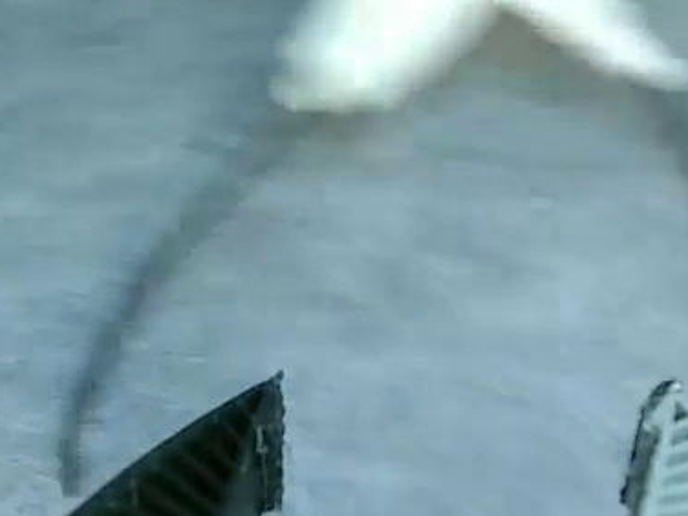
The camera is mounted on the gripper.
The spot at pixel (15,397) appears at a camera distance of 23 centimeters.
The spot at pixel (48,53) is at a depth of 20 centimeters.
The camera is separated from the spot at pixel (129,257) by 21 centimeters.
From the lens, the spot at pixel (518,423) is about 21 centimeters away.
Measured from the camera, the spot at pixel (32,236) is 21 centimeters away.
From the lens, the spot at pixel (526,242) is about 20 centimeters away.
